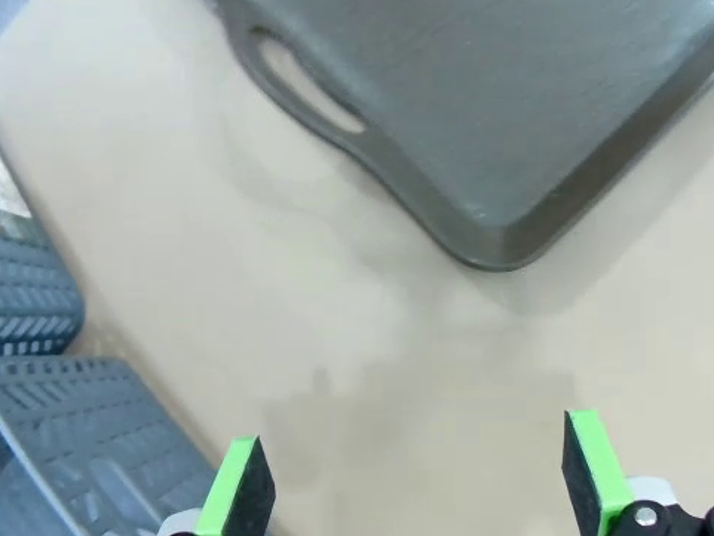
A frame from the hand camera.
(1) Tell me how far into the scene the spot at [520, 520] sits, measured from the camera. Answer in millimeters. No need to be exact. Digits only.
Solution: 251
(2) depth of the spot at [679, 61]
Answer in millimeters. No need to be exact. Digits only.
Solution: 246
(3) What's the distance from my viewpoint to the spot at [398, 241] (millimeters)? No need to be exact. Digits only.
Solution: 268
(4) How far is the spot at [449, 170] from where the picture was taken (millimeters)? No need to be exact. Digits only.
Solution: 263
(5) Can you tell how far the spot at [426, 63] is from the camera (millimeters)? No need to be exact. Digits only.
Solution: 267
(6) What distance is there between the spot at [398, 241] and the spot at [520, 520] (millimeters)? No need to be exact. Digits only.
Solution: 159
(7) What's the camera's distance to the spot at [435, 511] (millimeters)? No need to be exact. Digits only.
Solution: 257
